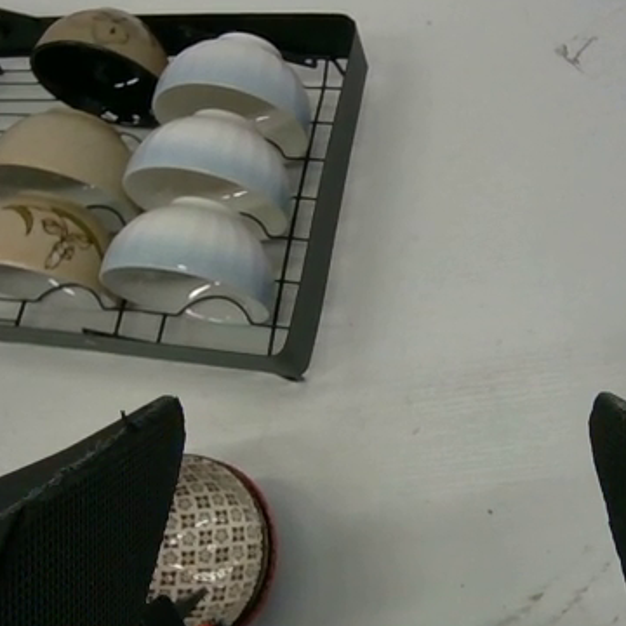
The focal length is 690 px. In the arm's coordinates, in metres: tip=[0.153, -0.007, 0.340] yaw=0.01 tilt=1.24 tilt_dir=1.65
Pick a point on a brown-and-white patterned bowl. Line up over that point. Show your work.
Brown-and-white patterned bowl: pixel (214, 539)
Where the gripper would land: (480, 514)
Offset right in the image ≈ -0.150 m
Offset up in the image ≈ -0.019 m
Image right, in the arm's axes = (cos(yaw), sin(yaw)) = (cos(0.01), sin(0.01)) = (1.000, 0.010)
Image up, in the arm's axes = (-sin(yaw), cos(yaw)) = (-0.010, 1.000)
Move = offset right × image right + offset up × image up = -0.150 × (1.000, 0.010) + (-0.019) × (-0.010, 1.000) = (-0.150, -0.021) m
Goal = tip + move = (0.153, -0.007) + (-0.150, -0.021) = (0.003, -0.028) m
Distance to move = √((-0.150)² + (-0.021)²) = 0.151 m
Lined up to begin with (within 0.02 m)? 0.151 ≥ 0.02, so no
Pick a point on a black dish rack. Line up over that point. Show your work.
Black dish rack: pixel (327, 183)
Where the gripper would land: (480, 514)
Offset right in the image ≈ -0.098 m
Offset up in the image ≈ 0.229 m
Image right, in the arm's axes = (cos(yaw), sin(yaw)) = (cos(0.01), sin(0.01)) = (1.000, 0.010)
Image up, in the arm's axes = (-sin(yaw), cos(yaw)) = (-0.010, 1.000)
Move = offset right × image right + offset up × image up = -0.098 × (1.000, 0.010) + 0.229 × (-0.010, 1.000) = (-0.100, 0.228) m
Goal = tip + move = (0.153, -0.007) + (-0.100, 0.228) = (0.053, 0.221) m
Distance to move = √((-0.100)² + 0.228²) = 0.249 m
Lined up to begin with (within 0.02 m)? 0.249 ≥ 0.02, so no
